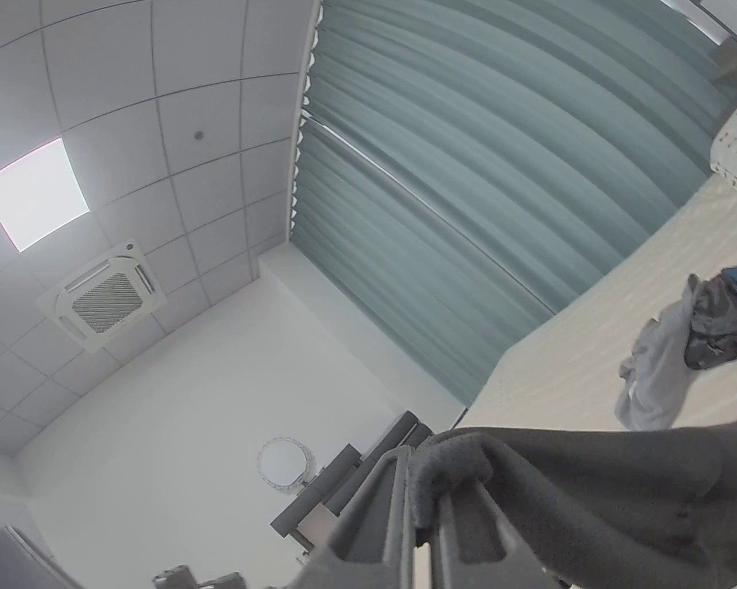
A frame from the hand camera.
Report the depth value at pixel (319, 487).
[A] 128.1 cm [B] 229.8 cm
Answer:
[B] 229.8 cm
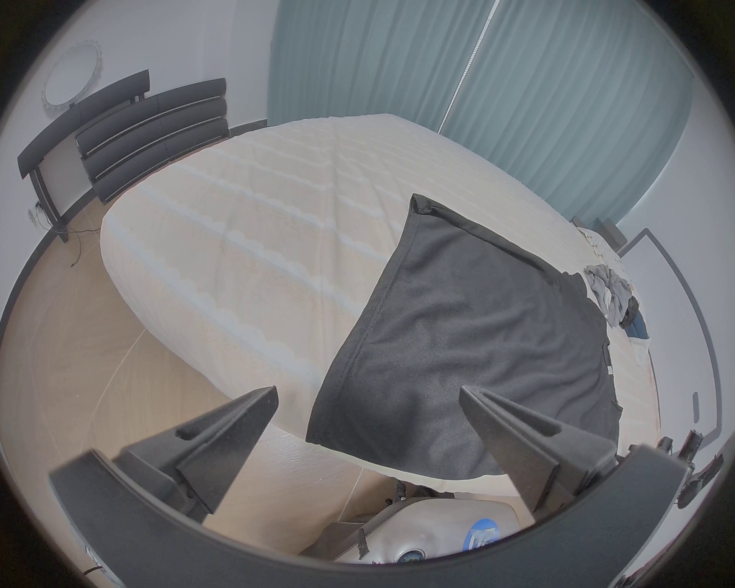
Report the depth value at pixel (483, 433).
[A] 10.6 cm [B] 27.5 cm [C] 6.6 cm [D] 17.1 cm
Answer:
[C] 6.6 cm
